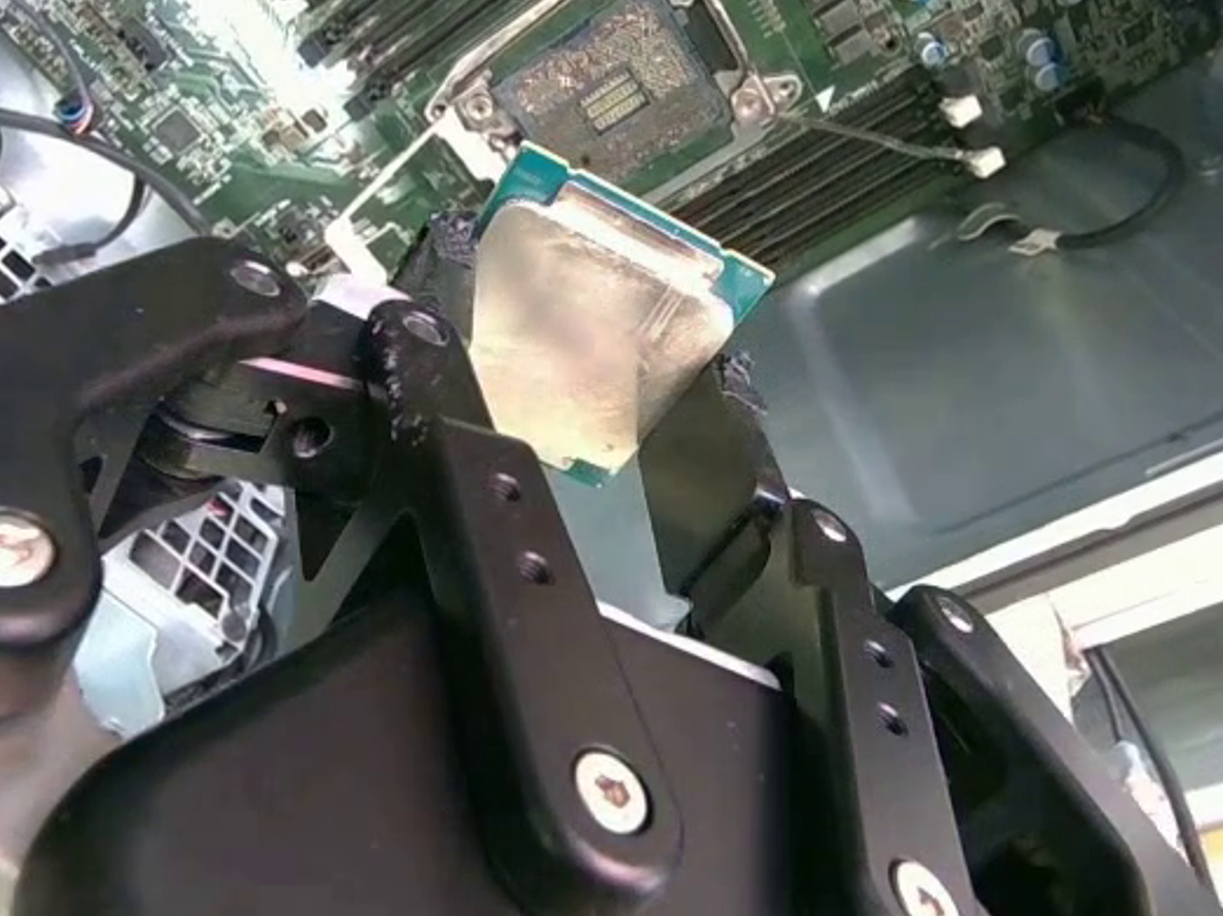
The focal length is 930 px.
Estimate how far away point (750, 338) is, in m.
0.322
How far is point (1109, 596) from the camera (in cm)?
20.4
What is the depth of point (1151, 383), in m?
0.219
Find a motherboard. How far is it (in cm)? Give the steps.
Location: (324, 24)
Edges: (80, 53), (1198, 53)
Span in the image = 1198 − 80 = 1118 px
Real span ≈ 34.4 cm
Depth = focal length × real span ÷ span in the image = 930 × 34.4 ÷ 1118 = 28.6 cm
